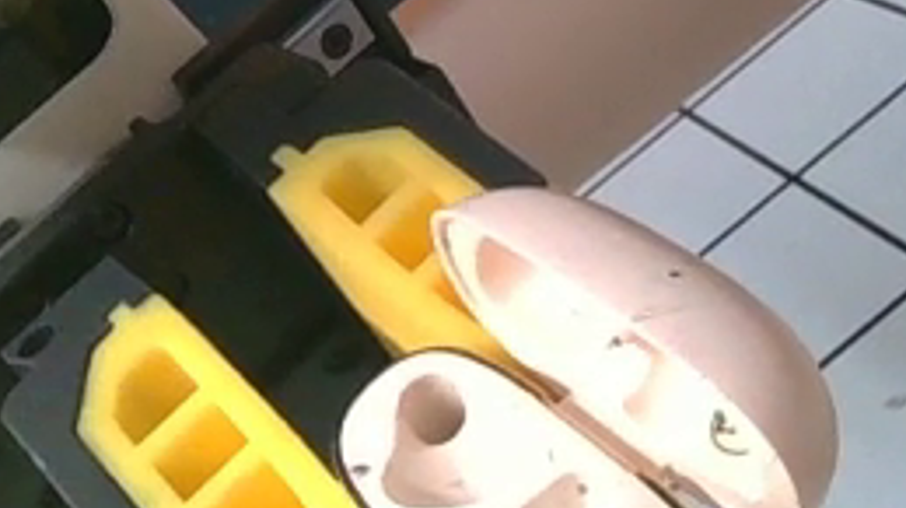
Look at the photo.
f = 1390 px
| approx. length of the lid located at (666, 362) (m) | 0.047 |
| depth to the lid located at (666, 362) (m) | 0.133 |
